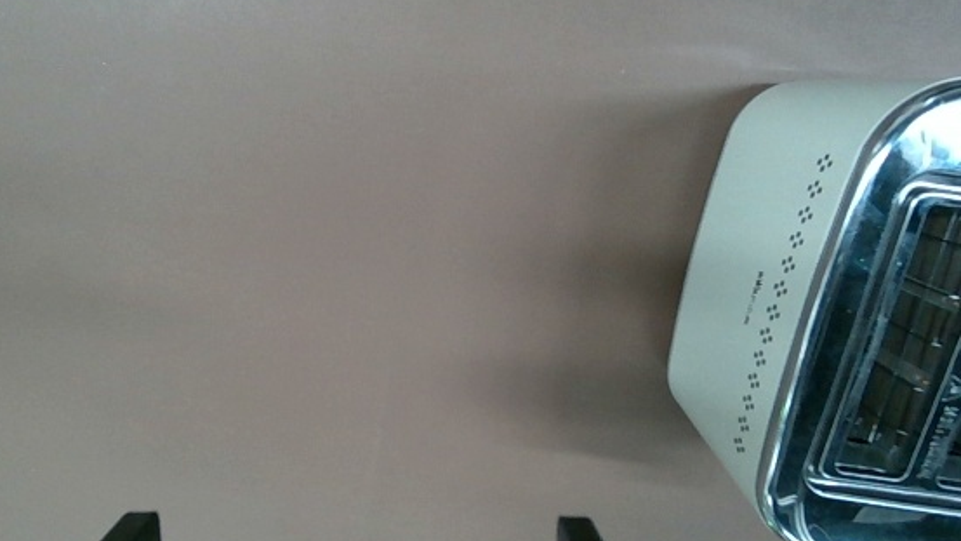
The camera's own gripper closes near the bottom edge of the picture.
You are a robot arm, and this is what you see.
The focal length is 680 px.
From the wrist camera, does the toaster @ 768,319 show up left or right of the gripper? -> Right.
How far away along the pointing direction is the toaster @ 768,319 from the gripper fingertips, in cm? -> 19.6 cm.
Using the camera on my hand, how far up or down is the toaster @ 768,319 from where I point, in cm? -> Up by 1.9 cm.
